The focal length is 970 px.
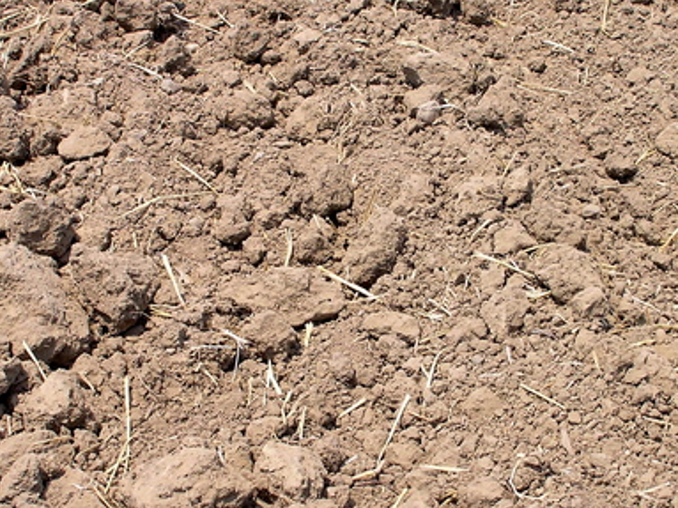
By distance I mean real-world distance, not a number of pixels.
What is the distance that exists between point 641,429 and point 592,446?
0.16 metres

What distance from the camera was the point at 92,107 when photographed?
3.08 metres

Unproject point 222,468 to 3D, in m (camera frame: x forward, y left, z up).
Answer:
(2.39, 0.29, -0.52)

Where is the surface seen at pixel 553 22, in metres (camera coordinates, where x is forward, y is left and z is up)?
(3.51, -0.78, 0.85)

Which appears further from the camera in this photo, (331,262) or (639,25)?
(639,25)

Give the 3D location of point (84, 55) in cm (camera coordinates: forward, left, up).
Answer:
(320, 83, 65)

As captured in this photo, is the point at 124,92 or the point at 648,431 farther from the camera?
the point at 124,92

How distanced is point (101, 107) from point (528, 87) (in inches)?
55.8

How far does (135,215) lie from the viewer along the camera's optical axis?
9.35 feet

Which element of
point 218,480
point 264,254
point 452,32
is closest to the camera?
point 218,480

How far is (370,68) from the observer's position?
3232mm

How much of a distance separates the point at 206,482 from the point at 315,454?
0.29m

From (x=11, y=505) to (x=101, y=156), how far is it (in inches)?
43.1

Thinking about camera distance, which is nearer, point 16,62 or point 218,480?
point 218,480

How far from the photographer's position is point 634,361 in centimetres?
266

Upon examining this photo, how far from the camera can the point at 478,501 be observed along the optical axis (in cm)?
241

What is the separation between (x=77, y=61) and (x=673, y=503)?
224cm

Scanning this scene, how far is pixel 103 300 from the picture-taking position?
2625 millimetres

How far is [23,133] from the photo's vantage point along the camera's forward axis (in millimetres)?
2957

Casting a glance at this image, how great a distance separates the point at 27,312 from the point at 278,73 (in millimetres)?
1181

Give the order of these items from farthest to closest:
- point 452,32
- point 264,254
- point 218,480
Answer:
point 452,32, point 264,254, point 218,480

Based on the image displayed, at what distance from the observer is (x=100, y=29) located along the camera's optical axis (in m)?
3.25

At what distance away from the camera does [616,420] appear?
257cm
